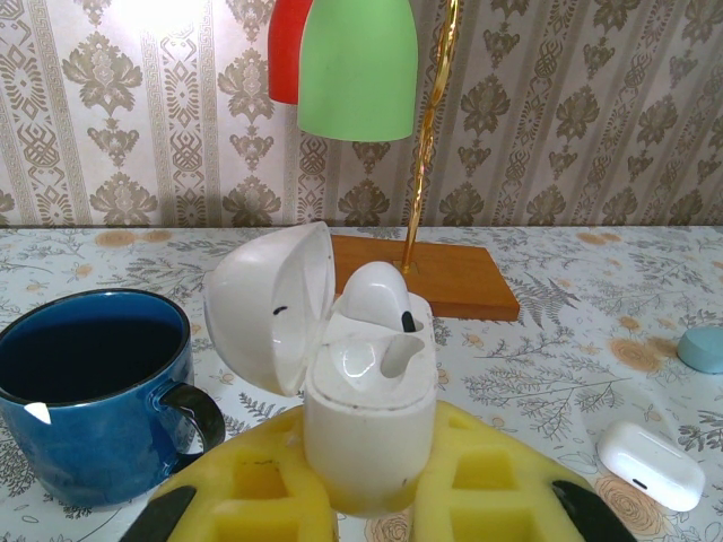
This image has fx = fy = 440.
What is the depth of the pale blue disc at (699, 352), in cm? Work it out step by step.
Real size ≈ 4.4 cm
Endpoints: (699, 326), (699, 372)
Size in the image = 372 − 326 = 46 px
Distance from the camera = focal length × real size / size in the image = 440 × 4.4 / 46 = 42.1 cm
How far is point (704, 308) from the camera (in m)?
0.50
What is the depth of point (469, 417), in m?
0.08
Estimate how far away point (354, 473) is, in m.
0.06
